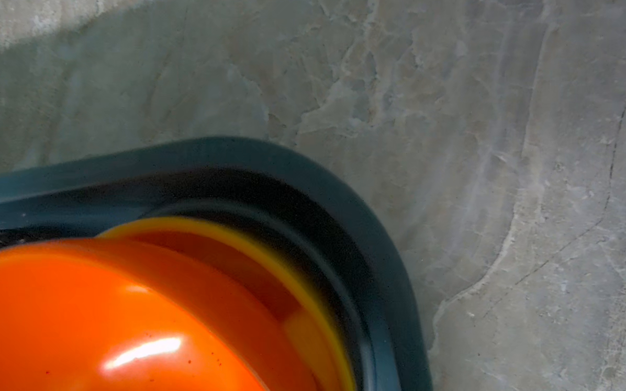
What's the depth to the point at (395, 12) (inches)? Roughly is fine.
The point at (395, 12) sits about 6 inches away.
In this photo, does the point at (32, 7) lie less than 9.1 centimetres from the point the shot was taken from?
No.
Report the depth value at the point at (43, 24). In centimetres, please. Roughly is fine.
About 19 centimetres from the camera.
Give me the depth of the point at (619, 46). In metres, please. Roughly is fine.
Estimated at 0.13 metres.
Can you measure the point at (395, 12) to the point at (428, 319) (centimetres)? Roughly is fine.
Straight line: 12 centimetres.
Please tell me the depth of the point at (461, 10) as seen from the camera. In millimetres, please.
145 millimetres or so.
